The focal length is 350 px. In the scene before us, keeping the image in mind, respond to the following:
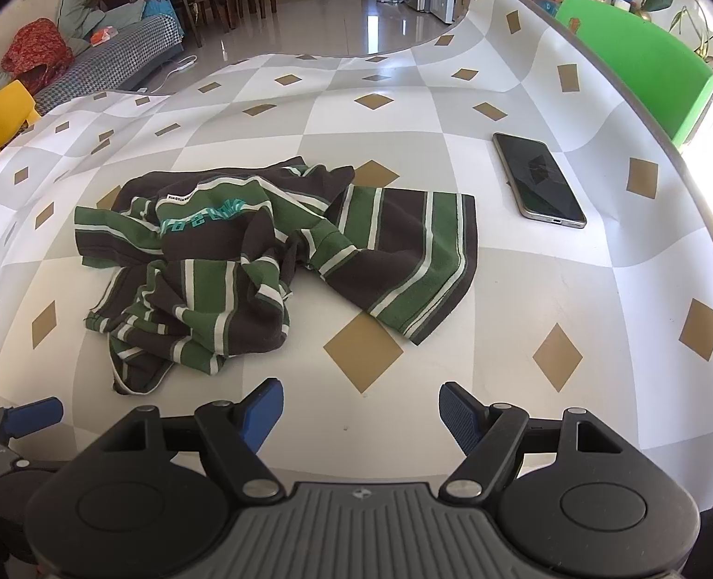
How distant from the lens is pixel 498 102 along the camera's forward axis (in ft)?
1.530

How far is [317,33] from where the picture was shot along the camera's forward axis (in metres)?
1.778

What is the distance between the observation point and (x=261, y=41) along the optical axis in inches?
67.47

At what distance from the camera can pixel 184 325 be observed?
22.8 centimetres

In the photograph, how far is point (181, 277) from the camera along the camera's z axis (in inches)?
9.13

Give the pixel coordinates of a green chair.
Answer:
[637, 54]

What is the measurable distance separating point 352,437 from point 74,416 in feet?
0.824

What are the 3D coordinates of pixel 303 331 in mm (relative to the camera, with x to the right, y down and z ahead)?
(-39, 31, 252)

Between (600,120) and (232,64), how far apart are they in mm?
796

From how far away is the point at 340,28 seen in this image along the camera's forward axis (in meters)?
1.848

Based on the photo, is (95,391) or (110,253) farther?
(110,253)

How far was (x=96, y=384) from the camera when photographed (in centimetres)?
22.8

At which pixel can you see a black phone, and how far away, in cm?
(537, 181), 32.7 cm

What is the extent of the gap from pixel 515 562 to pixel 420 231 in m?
0.270

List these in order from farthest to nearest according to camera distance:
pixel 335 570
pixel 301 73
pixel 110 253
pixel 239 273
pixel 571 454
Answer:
pixel 301 73 → pixel 110 253 → pixel 239 273 → pixel 571 454 → pixel 335 570

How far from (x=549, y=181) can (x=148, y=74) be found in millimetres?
2031

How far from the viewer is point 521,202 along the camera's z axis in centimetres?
30.6

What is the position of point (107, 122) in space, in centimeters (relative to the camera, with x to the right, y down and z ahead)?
(-67.4, -46.4, 67.2)

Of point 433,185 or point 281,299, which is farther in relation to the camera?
point 433,185
